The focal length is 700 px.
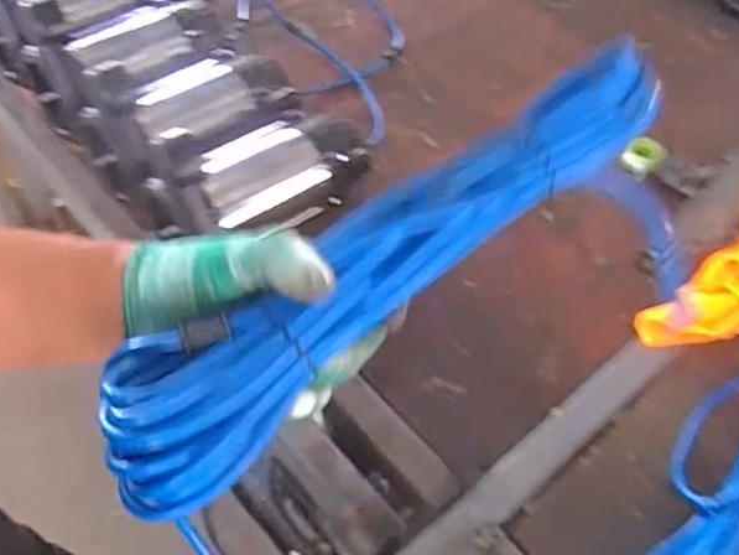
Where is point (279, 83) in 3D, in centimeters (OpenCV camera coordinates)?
(-10.6, -22.8, 82.8)

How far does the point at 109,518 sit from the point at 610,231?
99.2 centimetres

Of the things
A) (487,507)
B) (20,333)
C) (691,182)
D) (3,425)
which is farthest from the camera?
(3,425)

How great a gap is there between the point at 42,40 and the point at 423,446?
1.928 ft

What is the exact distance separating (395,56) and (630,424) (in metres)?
0.602

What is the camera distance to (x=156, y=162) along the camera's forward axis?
0.720 metres

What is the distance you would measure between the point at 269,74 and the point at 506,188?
520mm

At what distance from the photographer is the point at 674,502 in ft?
2.041

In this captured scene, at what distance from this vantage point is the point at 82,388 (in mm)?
1320

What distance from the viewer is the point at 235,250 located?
1.134 ft

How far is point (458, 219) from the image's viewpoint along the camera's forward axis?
1.203 ft

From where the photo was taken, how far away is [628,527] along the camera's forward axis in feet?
1.992

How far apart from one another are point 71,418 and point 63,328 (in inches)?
40.95

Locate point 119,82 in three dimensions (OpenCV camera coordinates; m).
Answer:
(-0.251, -0.196, 0.705)

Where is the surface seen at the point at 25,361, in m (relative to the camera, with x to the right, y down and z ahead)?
(-0.185, 0.045, 0.377)

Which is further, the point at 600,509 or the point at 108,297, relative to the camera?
the point at 600,509

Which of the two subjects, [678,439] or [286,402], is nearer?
[286,402]

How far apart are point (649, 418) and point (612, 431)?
0.137 feet

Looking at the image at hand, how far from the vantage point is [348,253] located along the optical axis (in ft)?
1.166

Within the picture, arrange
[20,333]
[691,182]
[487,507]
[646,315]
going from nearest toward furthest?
[20,333] < [487,507] < [646,315] < [691,182]

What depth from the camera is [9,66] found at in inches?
33.85

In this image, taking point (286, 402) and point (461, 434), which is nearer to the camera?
point (286, 402)

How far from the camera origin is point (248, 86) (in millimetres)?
818
